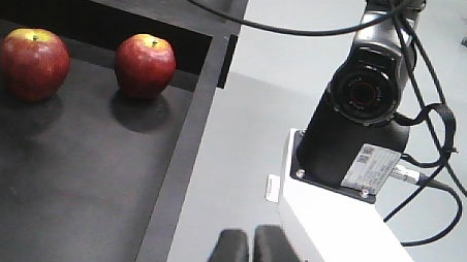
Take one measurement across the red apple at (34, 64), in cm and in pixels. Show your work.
Physical span: about 8.4 cm
Endpoints: (34, 29), (34, 101)
Span in pixels = 101 - 29 = 72 px
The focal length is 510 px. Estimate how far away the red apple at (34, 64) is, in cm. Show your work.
Distance from the camera = focal length * physical span / span in pixels = 510 * 8.4 / 72 = 59.5 cm
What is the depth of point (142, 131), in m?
0.639
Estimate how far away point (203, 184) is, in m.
1.591
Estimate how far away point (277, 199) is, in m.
0.520
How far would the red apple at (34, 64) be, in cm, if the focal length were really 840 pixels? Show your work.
Distance from the camera = focal length * physical span / span in pixels = 840 * 8.4 / 72 = 98.0 cm
